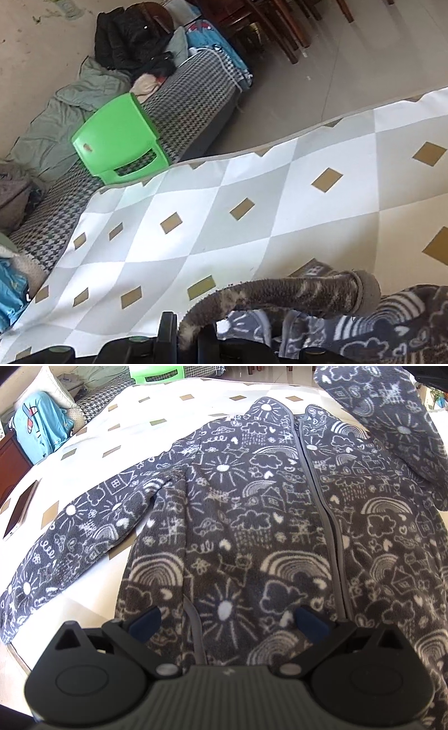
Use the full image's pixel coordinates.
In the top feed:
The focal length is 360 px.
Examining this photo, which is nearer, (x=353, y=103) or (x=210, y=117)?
(x=353, y=103)

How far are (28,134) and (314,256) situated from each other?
1.549 m

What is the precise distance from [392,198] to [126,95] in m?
0.717

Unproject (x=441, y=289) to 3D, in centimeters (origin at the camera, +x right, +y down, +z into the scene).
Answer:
(18.2, 8.0, 25.2)

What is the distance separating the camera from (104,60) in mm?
2008

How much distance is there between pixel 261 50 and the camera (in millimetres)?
2708

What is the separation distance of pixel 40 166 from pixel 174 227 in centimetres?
100.0

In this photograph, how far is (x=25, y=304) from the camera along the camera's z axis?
0.784 m

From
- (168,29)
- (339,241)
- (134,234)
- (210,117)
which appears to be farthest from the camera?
(168,29)

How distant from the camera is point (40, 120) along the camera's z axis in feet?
5.281

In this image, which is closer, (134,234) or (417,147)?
(417,147)

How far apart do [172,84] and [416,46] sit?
1.165 meters

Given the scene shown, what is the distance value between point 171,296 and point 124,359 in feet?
1.586

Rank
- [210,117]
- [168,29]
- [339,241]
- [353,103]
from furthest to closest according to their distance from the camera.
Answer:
1. [168,29]
2. [210,117]
3. [353,103]
4. [339,241]

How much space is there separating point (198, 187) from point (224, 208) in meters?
0.126

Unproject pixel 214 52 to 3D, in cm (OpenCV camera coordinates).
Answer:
(-3.3, -69.6, 186.3)

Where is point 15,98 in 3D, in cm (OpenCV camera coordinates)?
(-105.2, -47.1, 163.3)

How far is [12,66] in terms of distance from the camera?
1.652m

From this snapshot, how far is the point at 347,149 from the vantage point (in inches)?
23.07

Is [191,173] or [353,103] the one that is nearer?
[191,173]

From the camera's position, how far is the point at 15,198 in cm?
122.2

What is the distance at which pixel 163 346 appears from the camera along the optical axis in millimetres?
93

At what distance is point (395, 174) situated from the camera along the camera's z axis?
0.474 m
